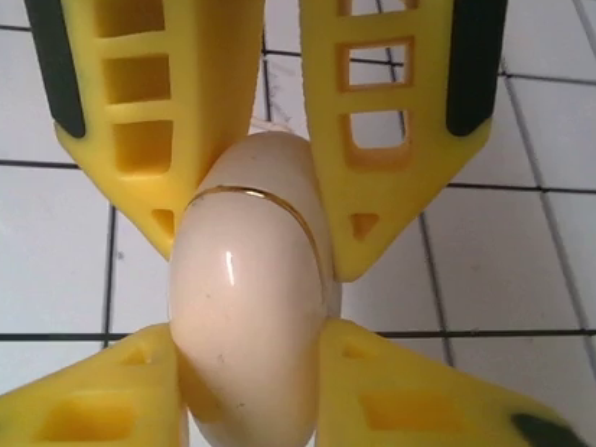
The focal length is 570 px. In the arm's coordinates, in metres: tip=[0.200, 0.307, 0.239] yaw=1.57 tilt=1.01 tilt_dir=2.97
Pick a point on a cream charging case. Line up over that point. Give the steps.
Cream charging case: pixel (246, 291)
Going straight down, the gripper lands at: (246, 357)
Offset right in the picture ≈ -0.005 m
Offset up in the picture ≈ 0.005 m
Picture right, in the arm's axes = (cos(yaw), sin(yaw)) = (cos(1.57), sin(1.57)) = (0.001, 1.000)
Picture up, in the arm's axes = (-sin(yaw), cos(yaw)) = (-1.000, 0.001)
Move = offset right · picture right + offset up · picture up = -0.005 · (0.001, 1.000) + 0.005 · (-1.000, 0.001) = (-0.005, -0.005) m
Target = tip + move = (0.200, 0.307) + (-0.005, -0.005) = (0.195, 0.302) m
Length of the move = √((-0.005)² + (-0.005)²) = 0.007 m
Already lined up (within 0.02 m)? 0.007 < 0.02, so yes
